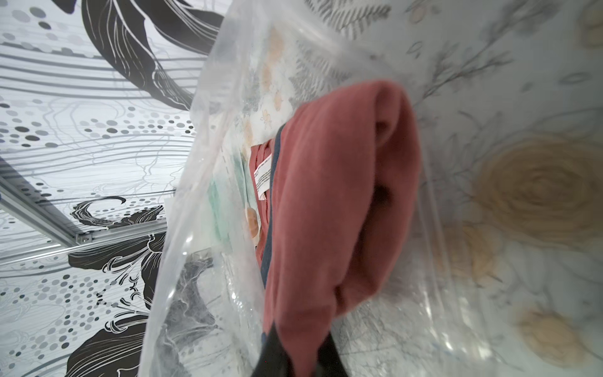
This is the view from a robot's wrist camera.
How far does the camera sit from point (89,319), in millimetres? approx. 638 mm
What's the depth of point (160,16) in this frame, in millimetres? approx. 305 mm
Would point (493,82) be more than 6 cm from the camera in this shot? yes
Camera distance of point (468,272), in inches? approx. 4.2 in
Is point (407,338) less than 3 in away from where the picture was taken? no
